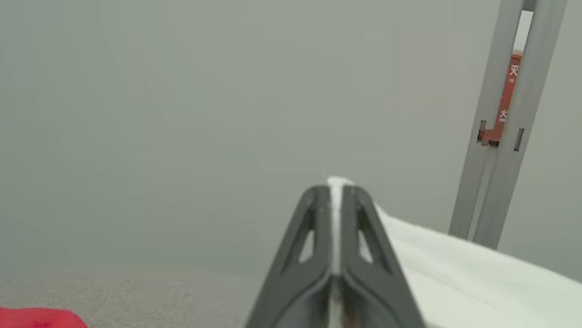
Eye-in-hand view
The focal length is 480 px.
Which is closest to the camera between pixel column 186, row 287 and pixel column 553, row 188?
Pixel column 186, row 287.
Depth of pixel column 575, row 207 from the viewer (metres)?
0.698 m.
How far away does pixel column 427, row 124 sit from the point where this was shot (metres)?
0.702 m.
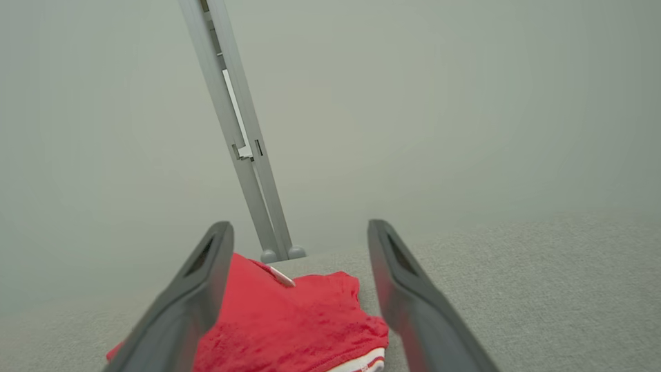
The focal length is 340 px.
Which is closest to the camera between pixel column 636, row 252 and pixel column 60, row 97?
Pixel column 636, row 252.
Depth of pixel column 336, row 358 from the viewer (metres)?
0.255 m.
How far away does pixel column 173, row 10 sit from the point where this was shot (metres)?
0.644 m.
